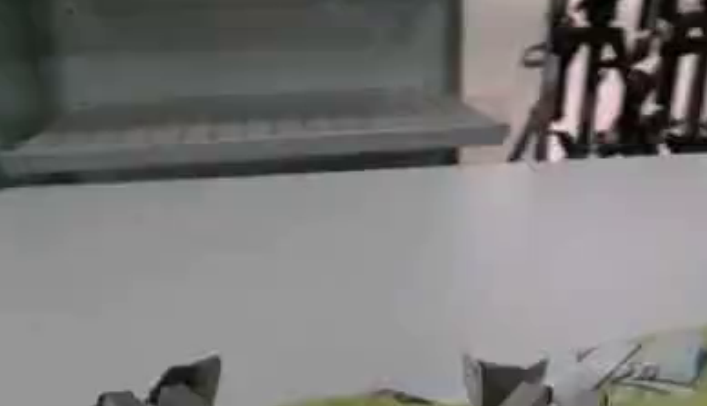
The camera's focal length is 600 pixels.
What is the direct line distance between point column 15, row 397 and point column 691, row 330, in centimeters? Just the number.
36.7
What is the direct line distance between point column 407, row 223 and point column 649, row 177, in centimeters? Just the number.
28.2
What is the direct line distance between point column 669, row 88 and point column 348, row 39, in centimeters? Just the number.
68.5
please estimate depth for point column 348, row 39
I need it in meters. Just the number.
1.382
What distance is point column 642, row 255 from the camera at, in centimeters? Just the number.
45.4
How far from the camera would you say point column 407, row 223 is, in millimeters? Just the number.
519
